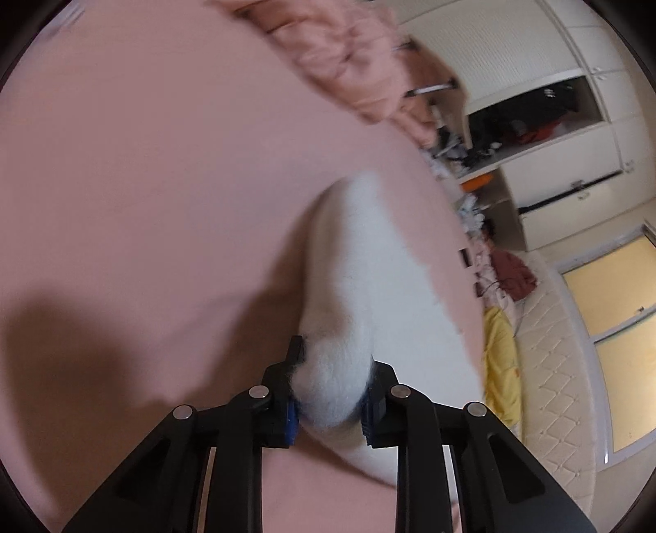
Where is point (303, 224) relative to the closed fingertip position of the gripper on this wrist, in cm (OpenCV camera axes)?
(-1.9, -7.7, 6.3)

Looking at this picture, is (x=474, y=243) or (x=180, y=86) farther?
(x=474, y=243)

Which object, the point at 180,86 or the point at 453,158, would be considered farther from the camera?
the point at 453,158

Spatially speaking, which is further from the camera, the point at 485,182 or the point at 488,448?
the point at 485,182

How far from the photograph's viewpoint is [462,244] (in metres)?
0.974

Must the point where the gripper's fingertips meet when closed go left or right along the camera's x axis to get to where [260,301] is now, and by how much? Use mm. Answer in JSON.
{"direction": "left", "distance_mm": 38}

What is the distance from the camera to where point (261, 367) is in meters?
0.127

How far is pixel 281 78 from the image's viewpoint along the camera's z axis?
25.2 centimetres

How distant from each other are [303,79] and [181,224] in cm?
34.6

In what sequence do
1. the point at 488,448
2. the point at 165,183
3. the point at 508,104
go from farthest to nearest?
1. the point at 508,104
2. the point at 165,183
3. the point at 488,448

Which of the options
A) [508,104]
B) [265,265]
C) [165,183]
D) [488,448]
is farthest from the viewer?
[508,104]

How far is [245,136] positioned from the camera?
0.564 feet

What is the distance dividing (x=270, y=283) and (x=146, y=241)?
7.8 centimetres

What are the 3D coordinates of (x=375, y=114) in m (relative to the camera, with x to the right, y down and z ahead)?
(0.104, -0.357, 0.458)

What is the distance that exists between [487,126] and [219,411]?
171.1 cm

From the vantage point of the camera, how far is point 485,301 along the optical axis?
0.968 metres

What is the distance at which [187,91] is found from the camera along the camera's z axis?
0.133m

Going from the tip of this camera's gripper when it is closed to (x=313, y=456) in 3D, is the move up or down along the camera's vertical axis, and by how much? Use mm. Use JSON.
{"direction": "down", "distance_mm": 75}

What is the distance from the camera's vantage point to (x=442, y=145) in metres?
1.173

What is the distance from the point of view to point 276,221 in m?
0.172

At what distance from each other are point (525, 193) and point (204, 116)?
1.671 m

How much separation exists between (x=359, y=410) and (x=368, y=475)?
0.133 m

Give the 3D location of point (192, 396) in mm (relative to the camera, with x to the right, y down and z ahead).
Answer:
(-61, 53, 93)

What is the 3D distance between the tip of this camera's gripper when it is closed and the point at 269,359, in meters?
0.034

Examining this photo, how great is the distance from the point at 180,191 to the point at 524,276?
152.4 centimetres

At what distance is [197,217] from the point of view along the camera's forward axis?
0.123m

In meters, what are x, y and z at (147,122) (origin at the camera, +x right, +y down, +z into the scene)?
(-0.112, -0.097, 0.104)
